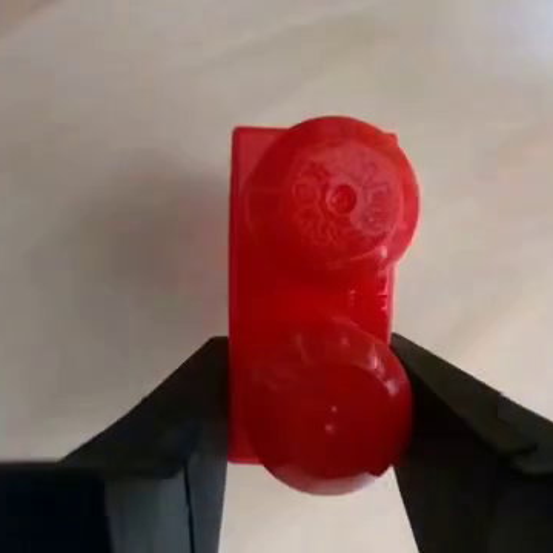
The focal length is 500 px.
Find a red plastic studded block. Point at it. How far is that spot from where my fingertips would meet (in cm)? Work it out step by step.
Where the fingertips would meet: at (293, 360), depth: about 10.9 cm
Red plastic studded block: at (324, 197), depth: about 7.6 cm
Forward = object depth - fingertip depth = 7.6 - 10.9 = -3.3 cm
Right of the fingertips: about 0.2 cm
Down from the fingertips: about -3.0 cm
Straight-line distance = sqrt(forward^2 + right^2 + down^2) = sqrt((-3.3)^2 + 0.2^2 + (-3.0)^2) = 4.5 cm
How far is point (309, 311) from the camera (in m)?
0.084
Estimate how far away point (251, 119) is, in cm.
13.1
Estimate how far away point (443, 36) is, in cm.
14.7
